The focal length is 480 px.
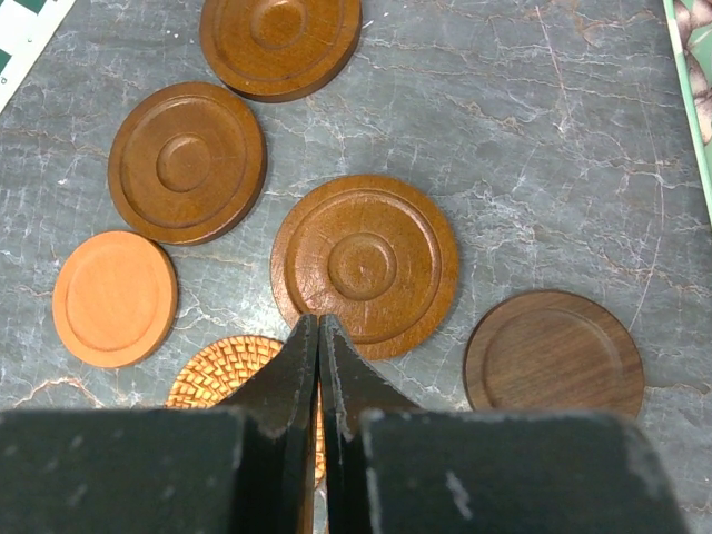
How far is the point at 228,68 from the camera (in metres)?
0.312

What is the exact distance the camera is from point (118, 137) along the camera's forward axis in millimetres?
315

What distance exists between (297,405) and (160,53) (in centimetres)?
33.4

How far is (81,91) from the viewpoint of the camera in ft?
1.106

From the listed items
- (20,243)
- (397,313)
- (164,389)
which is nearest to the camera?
(397,313)

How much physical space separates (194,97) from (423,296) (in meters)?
0.198

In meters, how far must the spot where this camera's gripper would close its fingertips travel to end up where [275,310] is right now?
0.150

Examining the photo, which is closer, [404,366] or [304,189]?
[404,366]

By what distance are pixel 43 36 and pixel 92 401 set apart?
0.276 meters

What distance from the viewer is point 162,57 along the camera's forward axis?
33.1 cm

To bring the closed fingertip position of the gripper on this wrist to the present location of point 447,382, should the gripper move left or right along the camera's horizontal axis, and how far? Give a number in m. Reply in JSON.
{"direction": "right", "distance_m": 0.063}

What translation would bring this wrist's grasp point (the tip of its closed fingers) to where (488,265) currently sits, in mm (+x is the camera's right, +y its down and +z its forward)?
(87, -19, 131)

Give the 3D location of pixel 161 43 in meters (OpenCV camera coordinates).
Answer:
(-0.139, -0.159, 0.333)

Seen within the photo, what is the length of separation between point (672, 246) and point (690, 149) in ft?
0.182

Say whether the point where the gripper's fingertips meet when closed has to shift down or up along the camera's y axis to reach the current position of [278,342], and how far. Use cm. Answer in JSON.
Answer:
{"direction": "down", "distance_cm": 2.8}

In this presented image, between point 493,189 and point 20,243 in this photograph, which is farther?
point 20,243

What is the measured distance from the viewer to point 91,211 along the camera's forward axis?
1.055 ft

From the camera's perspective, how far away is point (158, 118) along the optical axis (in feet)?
1.032

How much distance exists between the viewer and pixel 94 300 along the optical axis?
12.01 inches

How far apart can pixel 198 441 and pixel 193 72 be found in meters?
0.345

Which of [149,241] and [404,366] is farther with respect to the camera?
[149,241]

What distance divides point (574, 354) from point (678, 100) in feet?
0.507

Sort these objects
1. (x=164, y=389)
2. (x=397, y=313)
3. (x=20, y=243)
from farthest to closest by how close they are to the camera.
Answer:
(x=20, y=243), (x=164, y=389), (x=397, y=313)

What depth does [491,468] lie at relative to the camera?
0.104 ft

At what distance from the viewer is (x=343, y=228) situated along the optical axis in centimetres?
28.7

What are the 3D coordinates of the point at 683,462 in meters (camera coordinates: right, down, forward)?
(0.166, 0.099, 0.253)

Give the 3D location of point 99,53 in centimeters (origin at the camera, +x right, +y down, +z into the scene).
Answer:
(-18.9, -15.7, 34.0)
